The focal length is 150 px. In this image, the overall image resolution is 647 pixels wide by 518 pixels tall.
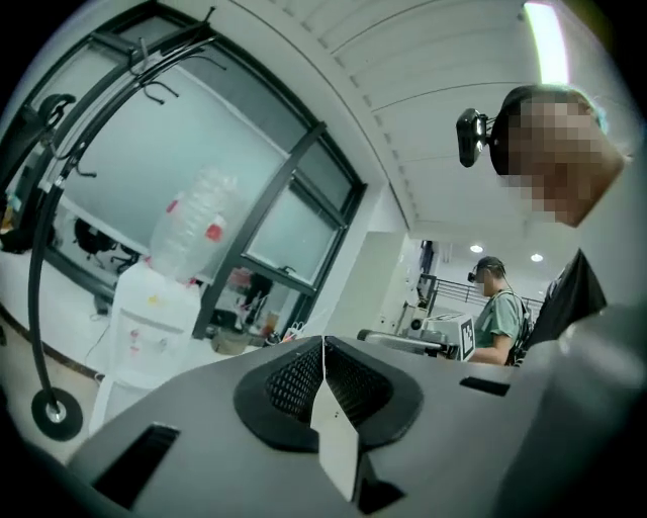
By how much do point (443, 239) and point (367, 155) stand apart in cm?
212.5

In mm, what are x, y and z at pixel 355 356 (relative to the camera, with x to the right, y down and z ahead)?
(18, 54, 76)

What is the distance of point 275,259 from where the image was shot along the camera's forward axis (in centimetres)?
129.8

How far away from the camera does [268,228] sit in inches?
48.02

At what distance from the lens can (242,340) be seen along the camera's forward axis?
925 mm

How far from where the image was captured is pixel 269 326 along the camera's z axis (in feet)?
4.824

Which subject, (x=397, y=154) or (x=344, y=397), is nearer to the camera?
(x=344, y=397)

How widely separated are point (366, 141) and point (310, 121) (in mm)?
669

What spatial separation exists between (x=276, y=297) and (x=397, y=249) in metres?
1.273

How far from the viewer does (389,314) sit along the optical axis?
132.0 cm

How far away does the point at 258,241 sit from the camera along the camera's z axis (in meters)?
1.171

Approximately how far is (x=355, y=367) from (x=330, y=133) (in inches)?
83.76

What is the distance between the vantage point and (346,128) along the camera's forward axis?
4.513ft

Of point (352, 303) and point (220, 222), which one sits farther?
point (352, 303)

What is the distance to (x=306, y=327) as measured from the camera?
1.436 meters

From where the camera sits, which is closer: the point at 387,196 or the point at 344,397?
the point at 344,397

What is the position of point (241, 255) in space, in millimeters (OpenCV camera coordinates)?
(-594, -37, 1033)

